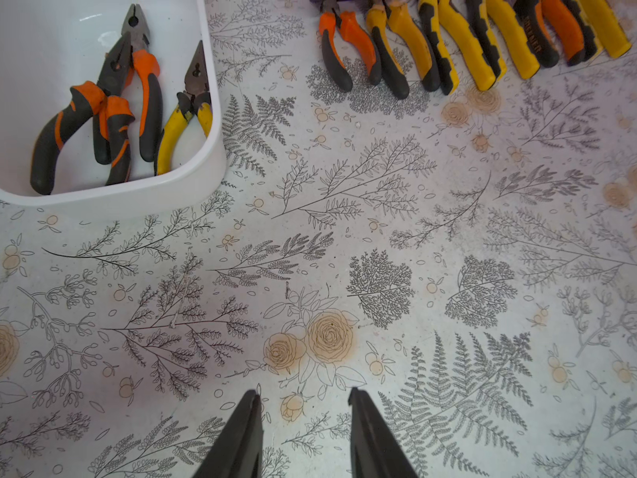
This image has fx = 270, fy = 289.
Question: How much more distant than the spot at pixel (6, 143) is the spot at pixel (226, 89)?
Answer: Looks like 75 millimeters.

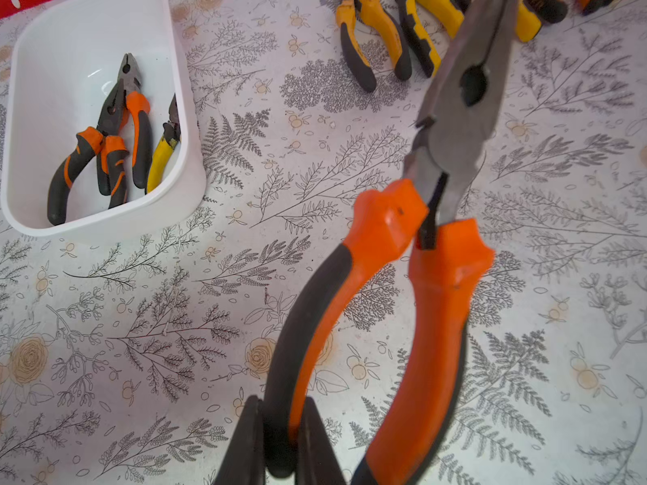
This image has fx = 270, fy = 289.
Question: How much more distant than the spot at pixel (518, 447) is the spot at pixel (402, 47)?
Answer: Looks like 74 millimeters.

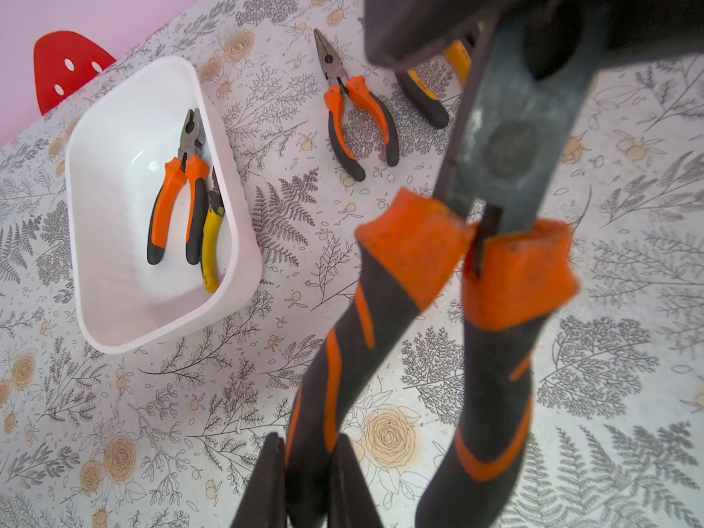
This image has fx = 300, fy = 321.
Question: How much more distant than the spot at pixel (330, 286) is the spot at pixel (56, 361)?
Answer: Looks like 45 millimeters.

